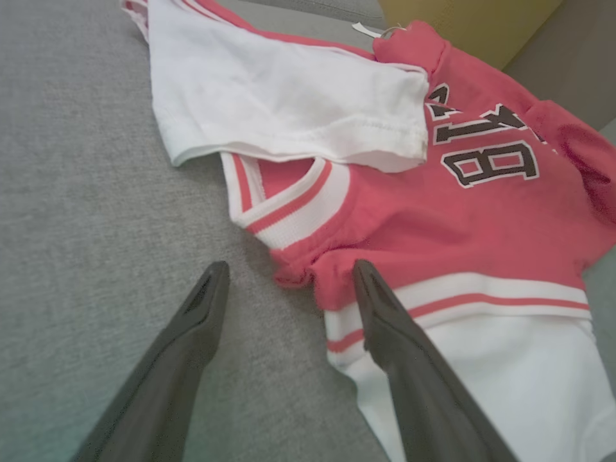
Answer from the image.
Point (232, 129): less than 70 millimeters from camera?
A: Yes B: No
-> B
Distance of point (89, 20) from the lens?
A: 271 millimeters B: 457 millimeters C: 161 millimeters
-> C
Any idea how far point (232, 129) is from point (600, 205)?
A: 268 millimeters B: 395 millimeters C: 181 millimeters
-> A
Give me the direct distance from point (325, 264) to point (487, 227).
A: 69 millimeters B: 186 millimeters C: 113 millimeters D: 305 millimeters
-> C
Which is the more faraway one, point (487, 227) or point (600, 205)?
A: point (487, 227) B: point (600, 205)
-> B
